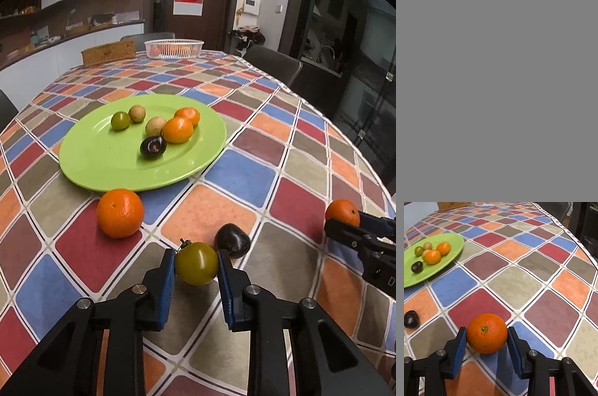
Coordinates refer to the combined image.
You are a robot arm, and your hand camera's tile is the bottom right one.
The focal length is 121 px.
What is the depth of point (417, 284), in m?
0.220
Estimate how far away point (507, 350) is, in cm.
13.1
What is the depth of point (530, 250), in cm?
24.7
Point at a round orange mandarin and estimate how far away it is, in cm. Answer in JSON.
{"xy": [487, 333], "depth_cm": 10.2}
